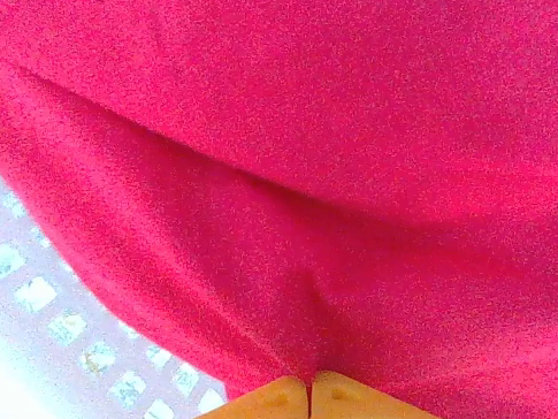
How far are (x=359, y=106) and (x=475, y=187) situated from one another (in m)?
0.03

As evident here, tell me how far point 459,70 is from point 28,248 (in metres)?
0.20

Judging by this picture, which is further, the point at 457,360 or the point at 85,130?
the point at 85,130

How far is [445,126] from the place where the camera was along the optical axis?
0.10 m

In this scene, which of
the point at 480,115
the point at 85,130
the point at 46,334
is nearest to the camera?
the point at 480,115

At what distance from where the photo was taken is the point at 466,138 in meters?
0.10

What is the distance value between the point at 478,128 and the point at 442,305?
0.04 meters

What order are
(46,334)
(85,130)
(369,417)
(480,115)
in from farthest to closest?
(46,334) > (85,130) > (480,115) > (369,417)

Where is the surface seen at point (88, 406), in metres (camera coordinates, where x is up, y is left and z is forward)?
(-0.100, 0.097, 0.228)

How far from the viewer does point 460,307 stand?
0.10 metres

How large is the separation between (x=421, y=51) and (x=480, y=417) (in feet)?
0.30

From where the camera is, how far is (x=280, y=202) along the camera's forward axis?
117 mm

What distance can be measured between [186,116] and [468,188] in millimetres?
71

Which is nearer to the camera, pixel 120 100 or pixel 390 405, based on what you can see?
pixel 390 405

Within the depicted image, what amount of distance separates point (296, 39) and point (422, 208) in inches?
1.96

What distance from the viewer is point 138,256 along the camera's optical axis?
12.0cm

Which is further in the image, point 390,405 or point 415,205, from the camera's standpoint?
point 415,205

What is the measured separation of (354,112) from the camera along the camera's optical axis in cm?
10.5

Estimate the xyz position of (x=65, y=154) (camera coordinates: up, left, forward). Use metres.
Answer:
(0.015, 0.057, 0.124)

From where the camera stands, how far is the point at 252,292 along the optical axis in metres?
0.11

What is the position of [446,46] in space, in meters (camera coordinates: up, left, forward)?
(0.035, -0.036, 0.097)

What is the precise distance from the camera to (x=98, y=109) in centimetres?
12.3

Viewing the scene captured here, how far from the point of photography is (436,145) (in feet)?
0.34
